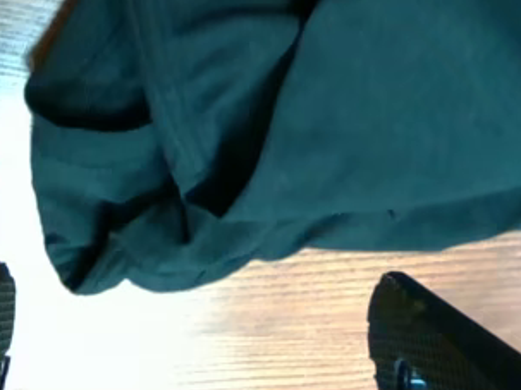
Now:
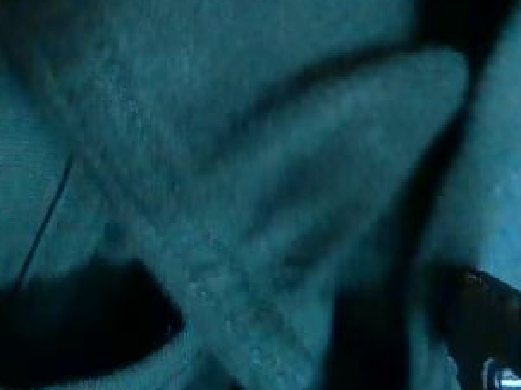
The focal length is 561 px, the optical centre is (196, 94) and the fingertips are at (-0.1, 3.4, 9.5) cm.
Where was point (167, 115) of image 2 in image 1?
[167, 9]
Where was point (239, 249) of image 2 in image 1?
[183, 83]
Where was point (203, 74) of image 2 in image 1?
out of view
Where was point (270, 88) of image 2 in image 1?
[214, 11]
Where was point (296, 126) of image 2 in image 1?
[220, 31]
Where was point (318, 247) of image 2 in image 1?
[217, 93]
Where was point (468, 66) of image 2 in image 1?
[299, 24]
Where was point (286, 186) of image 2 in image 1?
[210, 58]
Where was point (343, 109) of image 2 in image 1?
[241, 29]
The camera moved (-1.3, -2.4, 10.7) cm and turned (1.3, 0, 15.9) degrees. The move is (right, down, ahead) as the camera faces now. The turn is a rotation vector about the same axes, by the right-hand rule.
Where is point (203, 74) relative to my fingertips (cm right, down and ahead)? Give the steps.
In image 1: out of view, so can't triangulate
Depth by eye ≈ 9.5 cm
Right of the camera = (x − centre x) × depth / focal length = (203 − 196) × 9.5 / 561 = 0.1 cm
Down from the camera = (y − centre y) × depth / focal length = (74 − 94) × 9.5 / 561 = -0.3 cm
Offset = (right, down, depth) − fingertips = (0.1, -0.3, 9.5) − (-0.1, 3.4, 9.5) = (0.2, -3.7, 0.0) cm
Would closing now pinch that exact spot? no
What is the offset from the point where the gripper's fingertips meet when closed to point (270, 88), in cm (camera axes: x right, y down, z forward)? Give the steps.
In image 1: (214, 11)
Lens distortion: small
Corrected for the turn = (214, 11) rotated by (-1.3, 0, -15.9) degrees = (192, 22)
Parallax in x = 192 − 270 = -78 px
Pixels from centre = 192 − 196 = -4 px
Depth = (focal length × move right − pixels from centre × move ahead) / parallax = (561 × (-1.3) − (-4) × 10.7) / (-78) = (-729.3 − (-42.8)) / (-78) = -686.5 / (-78) = 8.8 cm
Right of the camera = (x − centre x) × depth / focal length = (270 − 196) × 8.8 / 561 = 1.2 cm
Down from the camera = (y − centre y) × depth / focal length = (88 − 94) × 8.8 / 561 = -0.1 cm
Offset = (right, down, depth) − fingertips = (1.2, -0.1, 8.8) − (-0.1, 3.4, 9.5) = (1.3, -3.5, -0.7) cm
Would closing now pinch that exact spot? no
